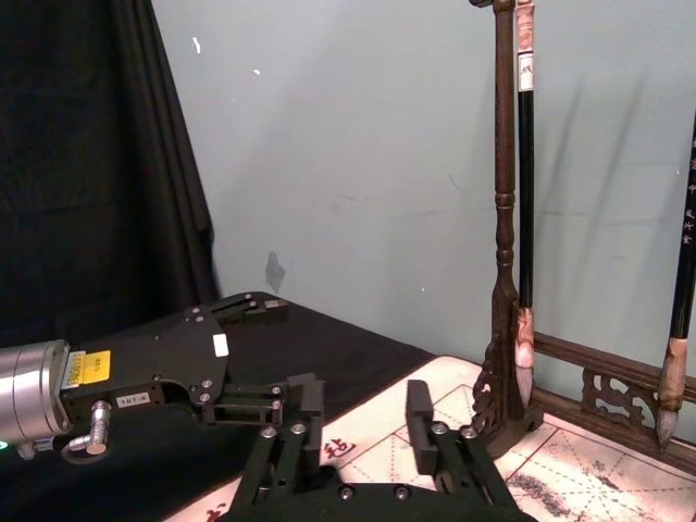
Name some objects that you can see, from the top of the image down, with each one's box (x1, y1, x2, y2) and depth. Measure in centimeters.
1. black curtain: [0, 0, 219, 347], 81.6 cm
2. black calligraphy brush: [514, 0, 535, 408], 27.3 cm
3. black calligraphy brush: [656, 116, 696, 447], 22.9 cm

